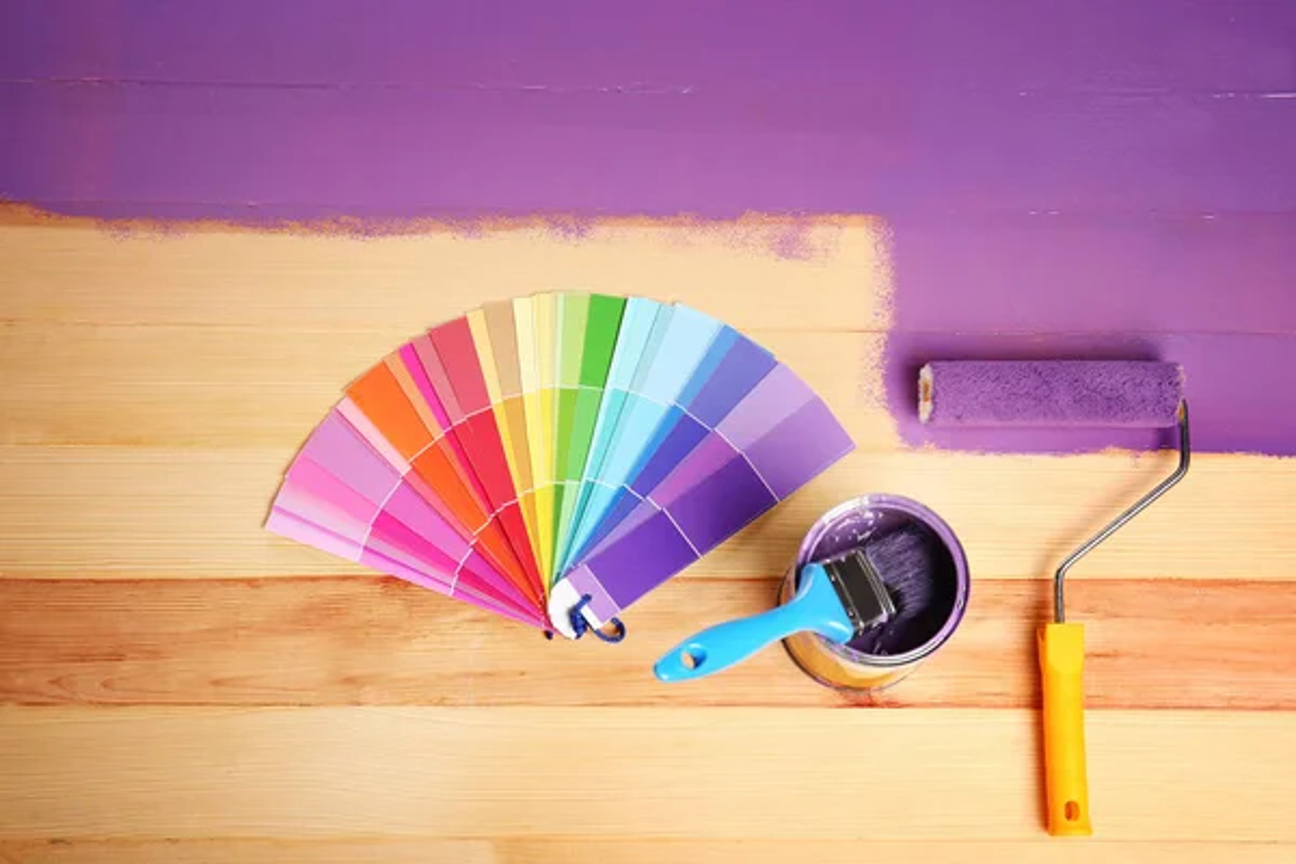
Tell me the distance from the camera to the paint swatch card. Report lengths in centimeters. Reply in plain English. It's roughly 105.2 centimeters from the lens.
Report the depth value at the purple roller sleeve. Report lengths in centimeters. Reply in plain English. It's roughly 102.9 centimeters from the lens.
what is distance of the green paint swatch at pixel (579, 396) to the camera
Report lengths in centimeters. Reply in plain English. It's 105.8 centimeters away.
depth of the open paint can
Report lengths in centimeters. Reply in plain English. 96.7 centimeters, roughly.
How far from the camera would you say the paint brush is in centimeters? Reply in plain English. Depth: 94.1 centimeters.
Need depth of the paint roller from the camera. Report lengths in centimeters. Reply in plain English. It's roughly 103.0 centimeters from the lens.
Find the distance between the point at (37, 48) and the camera. Report lengths in centimeters. Reply in plain English. Somewhere near 111.4 centimeters.
